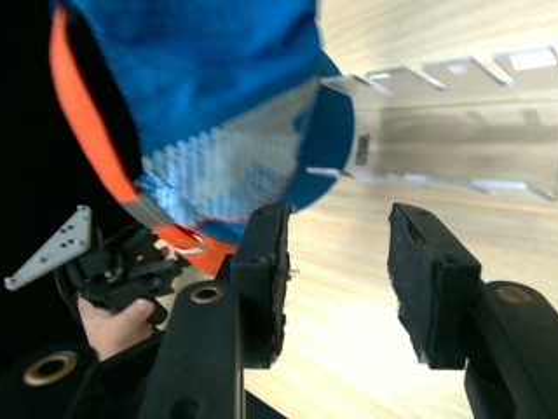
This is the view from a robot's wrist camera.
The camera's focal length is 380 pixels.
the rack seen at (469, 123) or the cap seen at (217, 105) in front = cap
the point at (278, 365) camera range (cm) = 36.1
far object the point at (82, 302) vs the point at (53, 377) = point at (82, 302)
